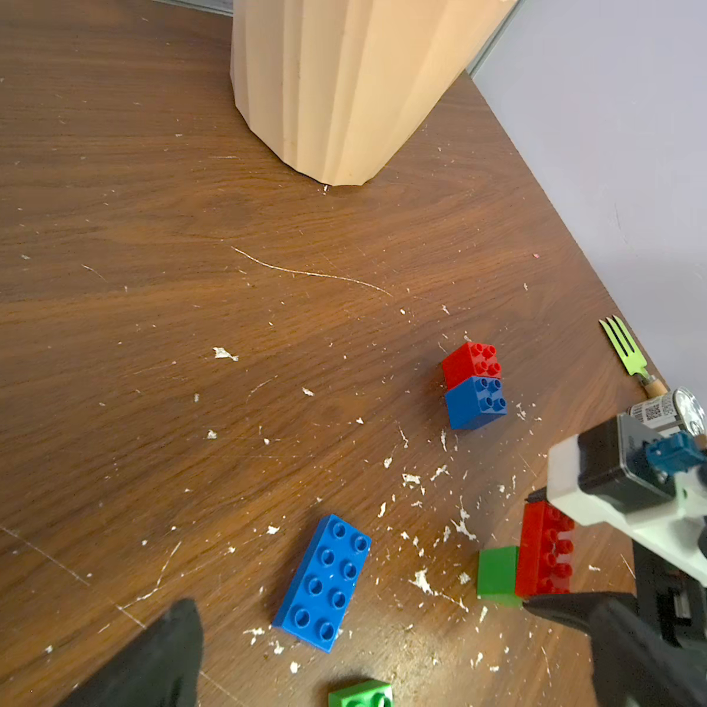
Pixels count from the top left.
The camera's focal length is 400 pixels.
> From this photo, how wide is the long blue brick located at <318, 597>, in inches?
The real-world width of the long blue brick located at <318, 597> is close to 1.4 inches.
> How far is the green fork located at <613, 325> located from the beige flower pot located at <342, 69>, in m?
The distance of the green fork located at <613, 325> from the beige flower pot located at <342, 69> is about 0.516 metres.
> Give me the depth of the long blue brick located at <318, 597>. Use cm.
Along the camera's viewing axis, the long blue brick located at <318, 597> is 22.3 centimetres out.
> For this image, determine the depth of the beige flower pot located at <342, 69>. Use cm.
The z-distance from the camera to the beige flower pot located at <342, 69> is 27.8 centimetres.
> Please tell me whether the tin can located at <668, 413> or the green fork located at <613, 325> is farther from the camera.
Of the tin can located at <668, 413> and the green fork located at <613, 325>, the one sitting further away is the green fork.
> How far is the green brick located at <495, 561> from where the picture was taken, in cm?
The depth of the green brick located at <495, 561> is 30.1 centimetres.
